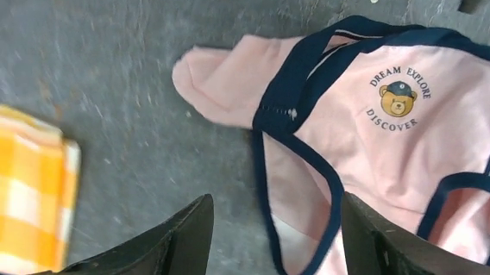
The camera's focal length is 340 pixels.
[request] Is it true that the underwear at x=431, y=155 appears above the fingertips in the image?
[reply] Yes.
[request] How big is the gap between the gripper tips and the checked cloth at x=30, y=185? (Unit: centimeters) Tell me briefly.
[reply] Close to 17.0 cm.
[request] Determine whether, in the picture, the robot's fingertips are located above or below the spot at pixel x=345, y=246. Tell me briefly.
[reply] In the picture, the robot's fingertips are above the spot at pixel x=345, y=246.
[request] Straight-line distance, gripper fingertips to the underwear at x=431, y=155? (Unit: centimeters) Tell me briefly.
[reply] Distance is 10.1 cm.
